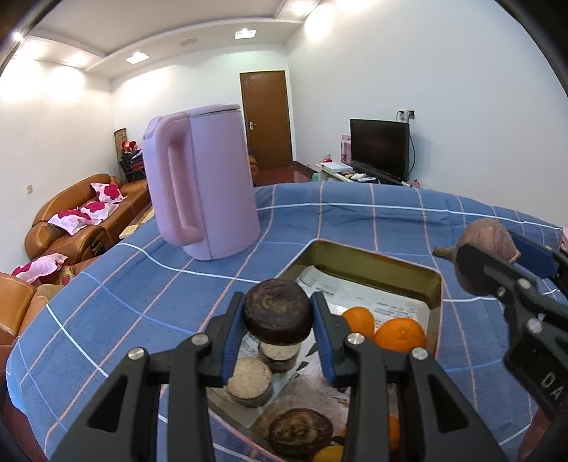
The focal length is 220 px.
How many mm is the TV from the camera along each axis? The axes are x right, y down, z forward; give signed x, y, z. 826, -807, 1491
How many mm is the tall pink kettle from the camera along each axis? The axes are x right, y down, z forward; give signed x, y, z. -100, -105, 237
